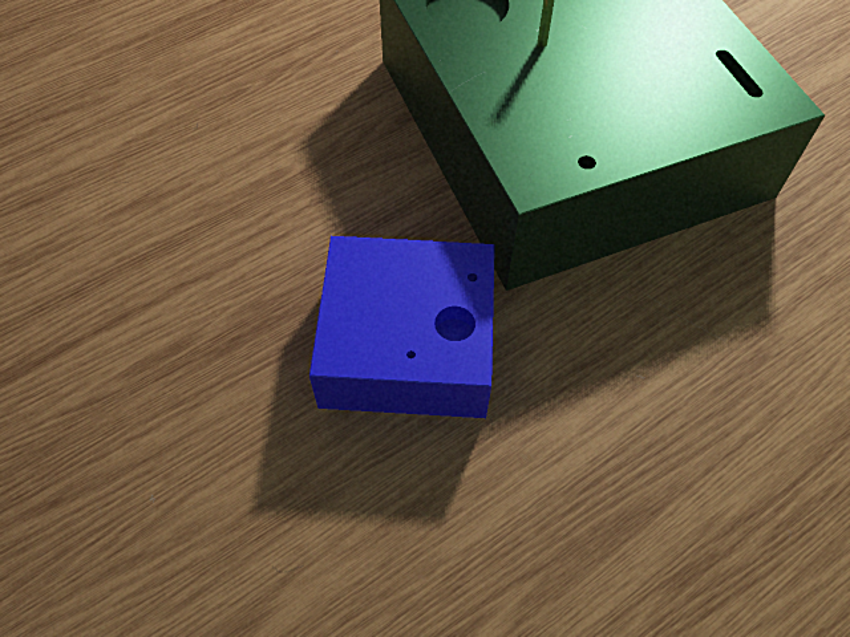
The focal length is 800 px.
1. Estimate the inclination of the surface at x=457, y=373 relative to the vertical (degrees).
90
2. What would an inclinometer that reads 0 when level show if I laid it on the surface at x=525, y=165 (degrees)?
0
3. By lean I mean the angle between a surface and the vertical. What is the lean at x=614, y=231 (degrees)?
0
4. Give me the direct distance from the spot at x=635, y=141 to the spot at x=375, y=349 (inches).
6
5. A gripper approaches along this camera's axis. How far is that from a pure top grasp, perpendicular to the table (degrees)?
31
